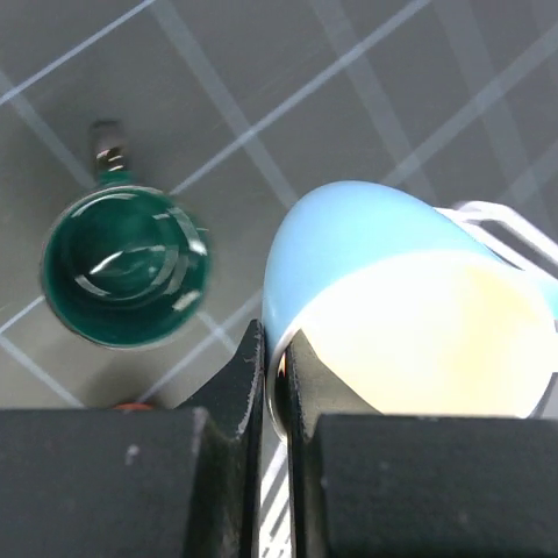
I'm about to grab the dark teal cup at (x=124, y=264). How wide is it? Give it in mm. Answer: roughly 86 mm
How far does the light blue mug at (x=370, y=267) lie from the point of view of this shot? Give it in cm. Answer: roughly 11.1 cm
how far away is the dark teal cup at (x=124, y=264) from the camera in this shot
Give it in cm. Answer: roughly 30.8 cm
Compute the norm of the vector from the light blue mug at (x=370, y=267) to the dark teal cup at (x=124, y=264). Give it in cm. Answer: roughly 23.6 cm
